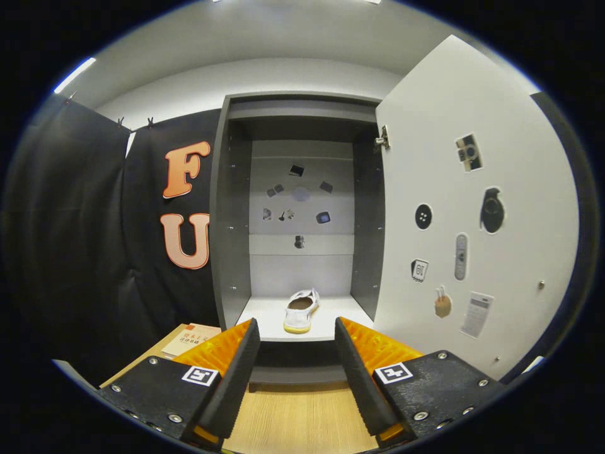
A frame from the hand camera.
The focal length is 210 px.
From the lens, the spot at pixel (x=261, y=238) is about 66.3 cm away.
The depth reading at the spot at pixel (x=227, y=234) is 45.5 cm.
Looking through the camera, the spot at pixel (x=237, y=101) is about 36.1 cm away.
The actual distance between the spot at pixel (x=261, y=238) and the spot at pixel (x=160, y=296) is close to 75.1 cm.
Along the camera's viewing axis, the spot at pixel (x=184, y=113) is 95.0 cm out.
